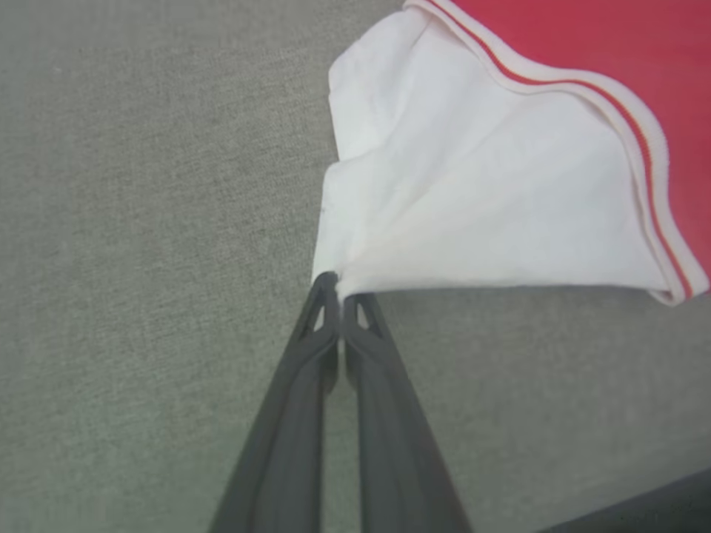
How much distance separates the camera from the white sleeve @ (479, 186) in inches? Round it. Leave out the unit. 5
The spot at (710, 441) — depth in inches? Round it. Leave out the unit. 4
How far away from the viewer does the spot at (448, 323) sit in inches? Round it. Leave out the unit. 5
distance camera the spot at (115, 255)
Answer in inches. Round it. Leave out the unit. 6
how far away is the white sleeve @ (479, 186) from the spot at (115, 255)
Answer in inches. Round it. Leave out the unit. 6
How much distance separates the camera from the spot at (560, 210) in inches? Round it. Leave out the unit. 5
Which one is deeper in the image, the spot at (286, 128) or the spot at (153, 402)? spot at (286, 128)
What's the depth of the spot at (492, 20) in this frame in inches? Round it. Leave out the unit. 6
